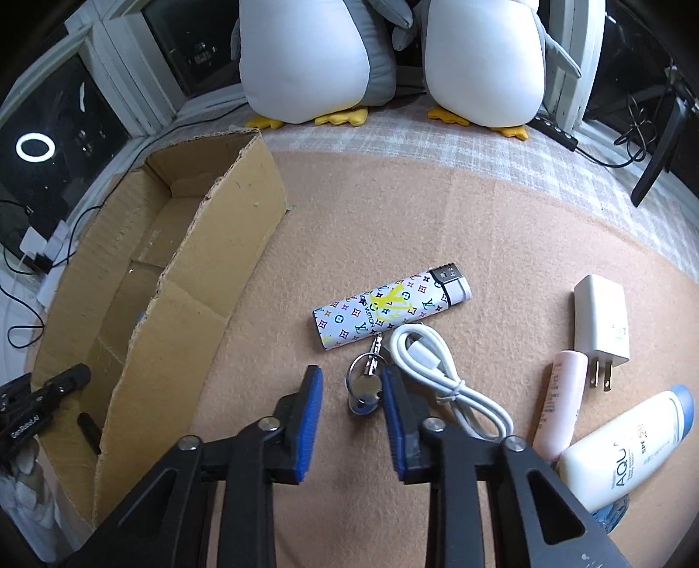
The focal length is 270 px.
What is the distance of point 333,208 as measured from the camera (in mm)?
180

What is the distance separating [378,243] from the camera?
0.162m

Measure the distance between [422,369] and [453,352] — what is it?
1.00 inches

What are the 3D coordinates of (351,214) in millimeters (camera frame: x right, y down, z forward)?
(0, -60, 175)

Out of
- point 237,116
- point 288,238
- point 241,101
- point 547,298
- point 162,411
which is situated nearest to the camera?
point 162,411

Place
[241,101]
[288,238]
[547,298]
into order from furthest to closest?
[241,101] > [288,238] > [547,298]

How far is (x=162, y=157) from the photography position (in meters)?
0.175

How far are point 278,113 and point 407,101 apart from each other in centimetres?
14.8

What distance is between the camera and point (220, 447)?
0.224 feet

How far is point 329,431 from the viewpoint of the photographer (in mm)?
122

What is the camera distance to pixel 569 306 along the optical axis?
4.91 inches

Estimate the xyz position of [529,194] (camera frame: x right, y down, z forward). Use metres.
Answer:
(0.136, -0.084, 0.161)

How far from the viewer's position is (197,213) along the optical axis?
10.5cm

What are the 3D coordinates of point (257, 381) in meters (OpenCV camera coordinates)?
(-0.051, 0.043, 0.138)

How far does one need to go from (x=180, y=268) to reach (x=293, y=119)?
0.226 meters

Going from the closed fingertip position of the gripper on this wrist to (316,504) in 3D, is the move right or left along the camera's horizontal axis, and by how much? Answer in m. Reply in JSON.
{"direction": "left", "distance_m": 0.018}

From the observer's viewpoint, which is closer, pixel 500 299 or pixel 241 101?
pixel 500 299

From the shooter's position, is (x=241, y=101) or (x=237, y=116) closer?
(x=237, y=116)

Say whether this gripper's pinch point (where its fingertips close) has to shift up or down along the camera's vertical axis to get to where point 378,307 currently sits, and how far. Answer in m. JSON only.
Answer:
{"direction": "up", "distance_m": 0.035}

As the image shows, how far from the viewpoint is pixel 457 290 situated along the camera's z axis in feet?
0.430

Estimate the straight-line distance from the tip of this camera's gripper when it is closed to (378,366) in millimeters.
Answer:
14

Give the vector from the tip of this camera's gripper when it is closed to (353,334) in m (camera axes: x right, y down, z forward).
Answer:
(0.000, -0.021, 0.002)

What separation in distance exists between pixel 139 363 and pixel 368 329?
4.29 inches

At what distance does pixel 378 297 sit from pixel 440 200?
0.293ft

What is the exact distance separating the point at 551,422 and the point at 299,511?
131 millimetres

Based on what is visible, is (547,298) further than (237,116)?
No

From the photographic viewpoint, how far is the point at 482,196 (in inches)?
6.55
